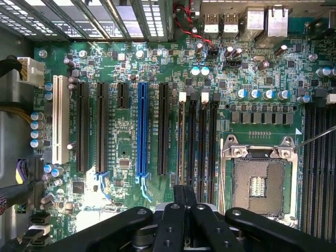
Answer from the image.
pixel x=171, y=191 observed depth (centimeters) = 21.0
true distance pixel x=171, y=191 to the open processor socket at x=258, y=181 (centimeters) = 8.7
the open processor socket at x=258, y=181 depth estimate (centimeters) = 20.4
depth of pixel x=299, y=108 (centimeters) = 20.2
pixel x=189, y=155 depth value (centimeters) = 20.6
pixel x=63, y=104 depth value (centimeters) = 20.1
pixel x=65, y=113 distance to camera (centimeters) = 20.3
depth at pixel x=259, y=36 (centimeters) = 18.9
